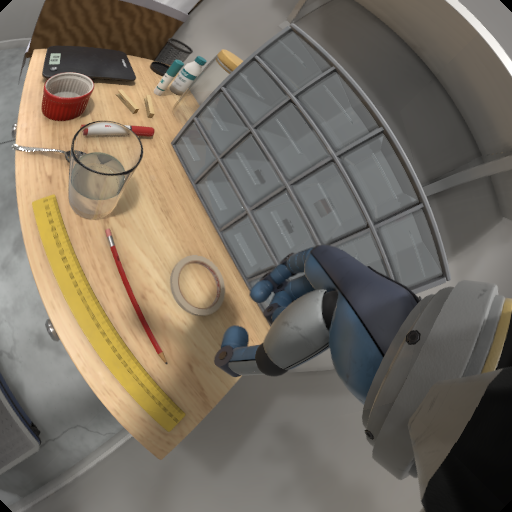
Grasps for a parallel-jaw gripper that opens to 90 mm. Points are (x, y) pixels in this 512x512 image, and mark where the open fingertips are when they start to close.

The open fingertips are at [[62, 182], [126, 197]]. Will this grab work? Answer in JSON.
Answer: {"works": true}

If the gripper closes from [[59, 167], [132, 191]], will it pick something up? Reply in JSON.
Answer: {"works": true}

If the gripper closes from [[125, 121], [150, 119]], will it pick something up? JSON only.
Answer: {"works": false, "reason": "misses"}

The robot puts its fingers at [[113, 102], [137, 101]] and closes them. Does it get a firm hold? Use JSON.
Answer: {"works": true}

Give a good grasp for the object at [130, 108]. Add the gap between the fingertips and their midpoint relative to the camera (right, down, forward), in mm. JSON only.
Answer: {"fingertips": [[117, 105], [135, 101]], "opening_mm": 50, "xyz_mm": [-250, -296, 284]}

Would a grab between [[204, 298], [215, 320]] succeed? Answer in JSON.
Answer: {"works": true}

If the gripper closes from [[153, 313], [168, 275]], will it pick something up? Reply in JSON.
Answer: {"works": false, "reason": "finger_hits_object"}

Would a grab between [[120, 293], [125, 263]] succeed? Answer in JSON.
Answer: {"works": false, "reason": "slips"}

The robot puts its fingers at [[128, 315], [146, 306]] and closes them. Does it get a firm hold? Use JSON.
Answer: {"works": true}

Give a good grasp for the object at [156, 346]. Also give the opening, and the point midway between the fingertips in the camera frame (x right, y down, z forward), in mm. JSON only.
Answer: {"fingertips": [[116, 301], [142, 287]], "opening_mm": 38, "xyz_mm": [-145, 44, 212]}

